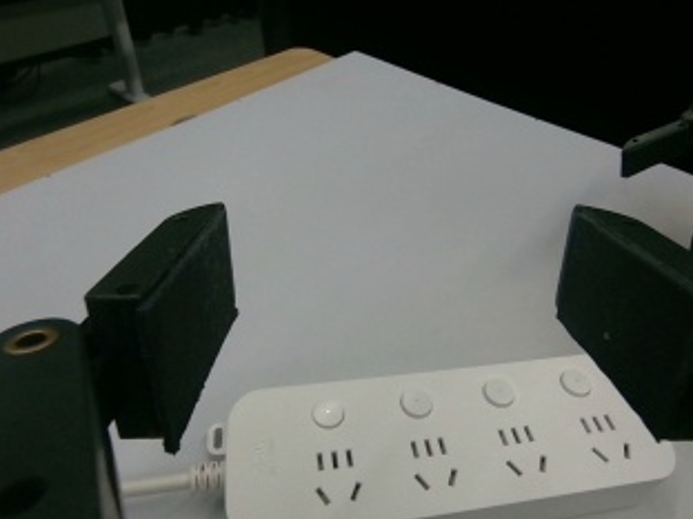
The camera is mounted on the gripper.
Comparing the point at (165,32) and the point at (423,242), the more distant object is the point at (165,32).
The camera's distance to the point at (145,336) comes out to 7.4 cm.
From the point at (134,318) to the point at (145,336) it is 0.3 cm.
The image puts the point at (463,347) at a depth of 29.5 cm.
Seen from the camera, the point at (209,60) lies at a depth of 226.4 cm.
A string stretched from the point at (463,347) to the point at (458,289) would measure 4.8 cm.
Along the camera's viewing axis, the point at (458,289) is 32.9 cm out.
The 3D distance between the point at (423,242) and the point at (209,60) comes to 222.3 cm.
